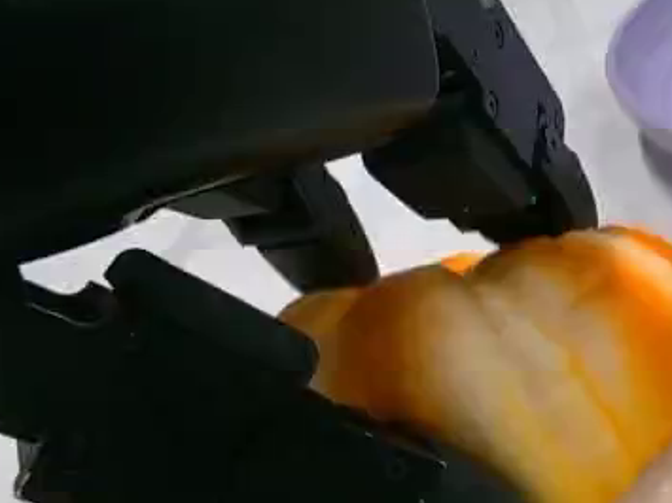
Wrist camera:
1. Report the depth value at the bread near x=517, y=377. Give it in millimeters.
118mm
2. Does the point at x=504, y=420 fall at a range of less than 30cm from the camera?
yes
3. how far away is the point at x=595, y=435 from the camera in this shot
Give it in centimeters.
12cm
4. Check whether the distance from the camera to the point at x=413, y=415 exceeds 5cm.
yes
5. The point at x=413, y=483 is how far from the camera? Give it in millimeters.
101mm
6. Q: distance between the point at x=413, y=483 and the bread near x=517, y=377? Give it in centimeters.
3cm
